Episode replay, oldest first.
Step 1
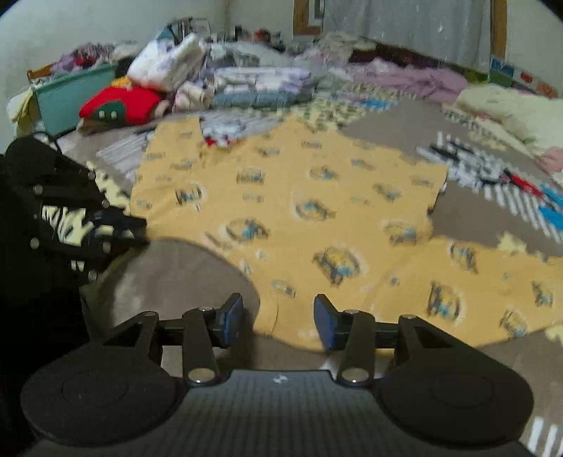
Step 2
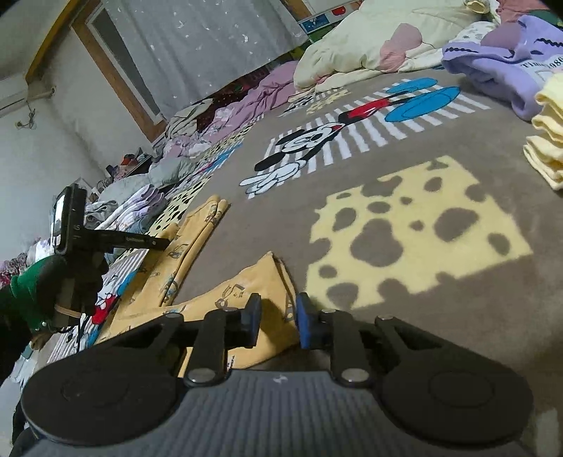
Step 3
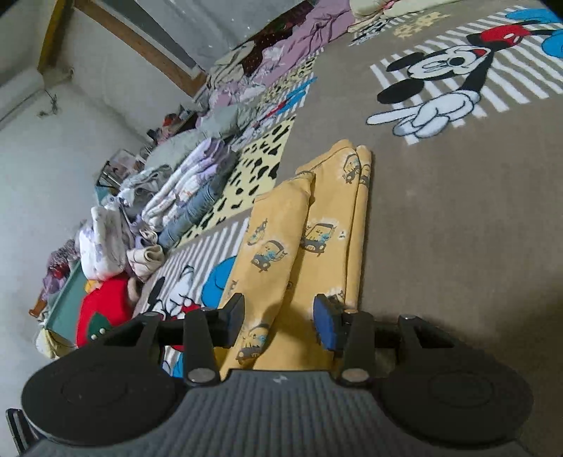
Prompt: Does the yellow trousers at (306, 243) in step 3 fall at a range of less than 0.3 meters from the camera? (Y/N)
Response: Y

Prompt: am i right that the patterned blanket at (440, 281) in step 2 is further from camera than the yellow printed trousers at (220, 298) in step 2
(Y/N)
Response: N

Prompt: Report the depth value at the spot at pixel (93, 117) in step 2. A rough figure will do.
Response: About 1.78 meters.

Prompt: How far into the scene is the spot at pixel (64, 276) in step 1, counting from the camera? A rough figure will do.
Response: The spot at pixel (64, 276) in step 1 sits about 0.14 meters away.

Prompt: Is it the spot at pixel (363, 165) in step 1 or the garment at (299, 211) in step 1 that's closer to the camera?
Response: The garment at (299, 211) in step 1 is nearer.

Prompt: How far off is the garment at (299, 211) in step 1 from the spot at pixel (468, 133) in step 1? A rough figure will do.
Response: Around 0.69 meters.

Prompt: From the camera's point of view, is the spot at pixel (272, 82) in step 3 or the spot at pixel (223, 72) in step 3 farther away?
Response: The spot at pixel (223, 72) in step 3, by depth.

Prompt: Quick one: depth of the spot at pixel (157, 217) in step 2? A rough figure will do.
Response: It's about 0.66 meters away.

